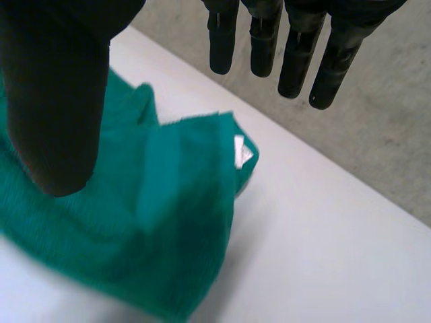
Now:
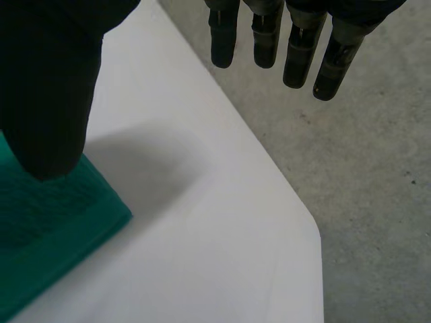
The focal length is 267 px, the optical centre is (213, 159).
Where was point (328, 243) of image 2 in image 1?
out of view
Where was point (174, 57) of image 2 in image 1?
[271, 143]
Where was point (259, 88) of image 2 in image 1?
[351, 147]
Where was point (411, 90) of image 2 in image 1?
out of view
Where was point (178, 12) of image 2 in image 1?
[263, 104]
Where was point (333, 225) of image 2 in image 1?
out of view
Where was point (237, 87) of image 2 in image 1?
[329, 151]
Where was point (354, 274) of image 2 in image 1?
out of view
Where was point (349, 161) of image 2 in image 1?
out of view
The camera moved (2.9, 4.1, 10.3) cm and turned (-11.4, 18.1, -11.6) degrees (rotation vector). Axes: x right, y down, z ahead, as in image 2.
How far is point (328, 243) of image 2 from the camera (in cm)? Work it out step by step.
Match in image 1: out of view, so can't triangulate
Depth by eye ~ 62.3 cm
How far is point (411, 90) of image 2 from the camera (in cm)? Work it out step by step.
Match in image 1: out of view, so can't triangulate
Depth by eye ~ 47.3 cm
